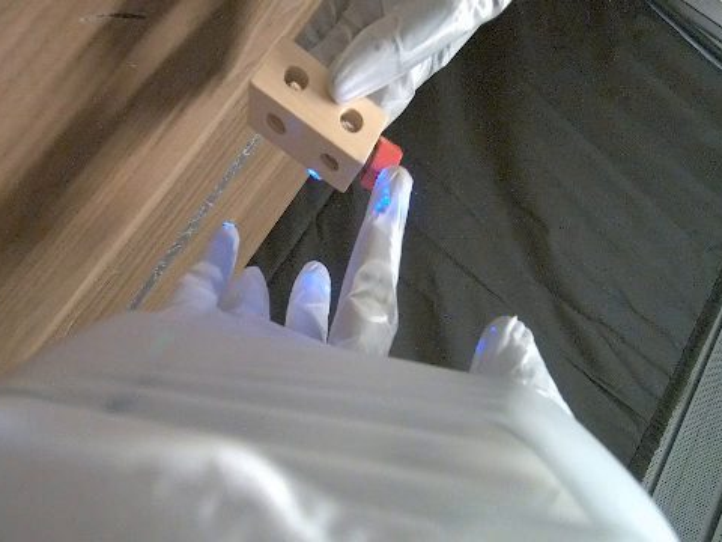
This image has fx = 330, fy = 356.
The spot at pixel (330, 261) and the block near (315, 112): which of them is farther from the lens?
The spot at pixel (330, 261).
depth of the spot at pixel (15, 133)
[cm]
14.6 cm.
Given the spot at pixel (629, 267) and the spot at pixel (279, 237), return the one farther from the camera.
The spot at pixel (629, 267).
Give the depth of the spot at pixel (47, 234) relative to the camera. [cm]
18.9 cm.
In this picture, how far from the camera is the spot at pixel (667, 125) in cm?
80.6 cm.
